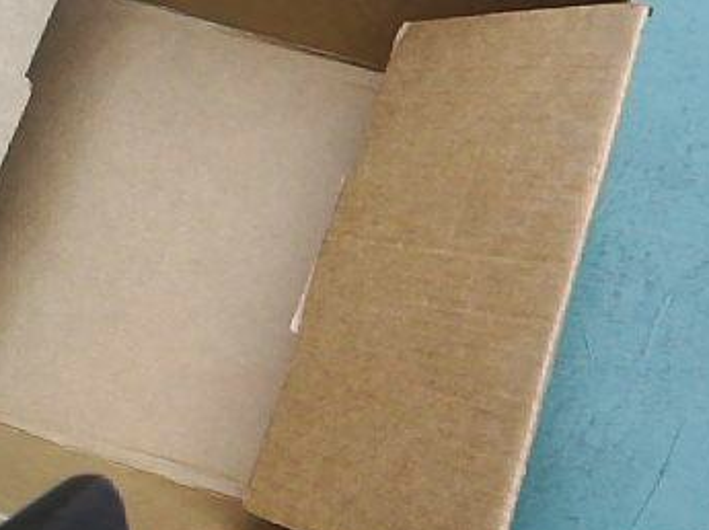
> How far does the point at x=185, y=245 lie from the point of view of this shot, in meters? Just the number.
0.404
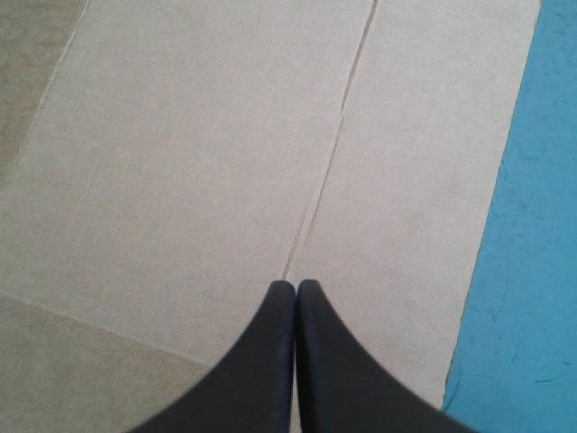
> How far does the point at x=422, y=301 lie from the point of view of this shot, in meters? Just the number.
0.257
